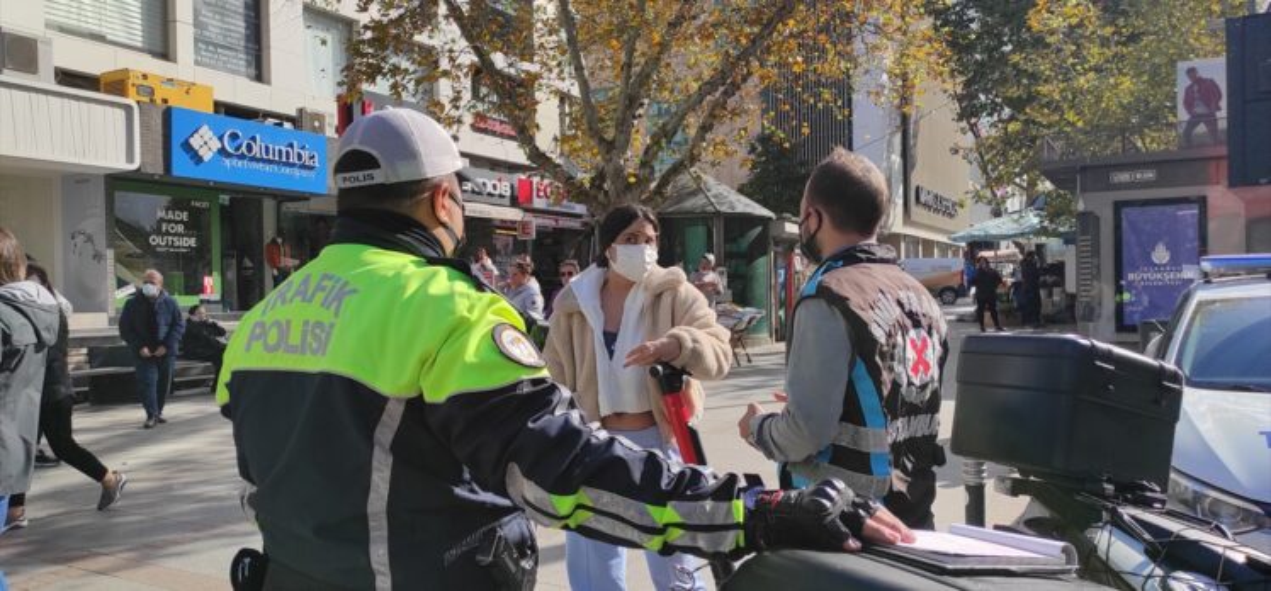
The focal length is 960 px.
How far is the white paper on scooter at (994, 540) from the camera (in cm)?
168.9
